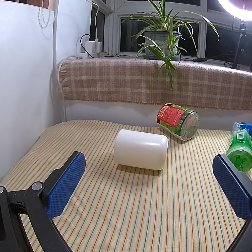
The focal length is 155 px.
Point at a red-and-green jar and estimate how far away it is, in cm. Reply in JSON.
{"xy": [178, 122], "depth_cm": 37.2}
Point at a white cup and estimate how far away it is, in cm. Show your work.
Pixel: (140, 149)
Edge pixels: (114, 146), (167, 153)
Apparent span = sqrt((167 - 114)^2 + (153 - 146)^2) = 53 px
True span ≈ 9.7 cm
Depth = focal length * true span / apparent span = 155 * 9.7 / 53 = 28.4 cm
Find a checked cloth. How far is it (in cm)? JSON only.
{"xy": [184, 87], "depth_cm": 46.3}
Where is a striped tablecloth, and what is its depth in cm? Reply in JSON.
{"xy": [147, 202], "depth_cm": 21.8}
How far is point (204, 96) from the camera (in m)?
0.465
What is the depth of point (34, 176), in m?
0.224
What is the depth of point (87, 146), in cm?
34.8
